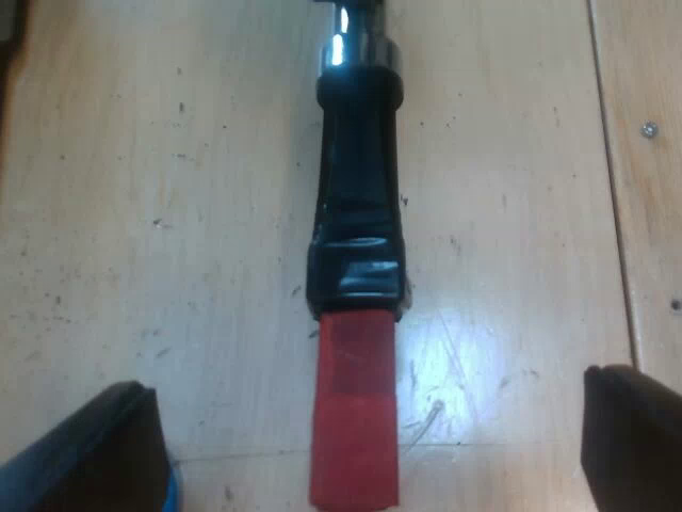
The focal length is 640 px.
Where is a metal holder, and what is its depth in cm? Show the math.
Position in the image: (357, 192)
Endpoints: (307, 256), (404, 256)
Size in the image = 404 - 307 = 97 px
Real size: about 2.5 cm
Distance from the camera = focal length * real size / size in the image = 640 * 2.5 / 97 = 16.5 cm
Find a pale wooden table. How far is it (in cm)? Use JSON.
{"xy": [160, 213], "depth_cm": 26.8}
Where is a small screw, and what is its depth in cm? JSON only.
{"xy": [649, 129], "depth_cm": 25.7}
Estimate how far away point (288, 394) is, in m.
0.24
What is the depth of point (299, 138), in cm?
27.2
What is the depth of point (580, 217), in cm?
25.2
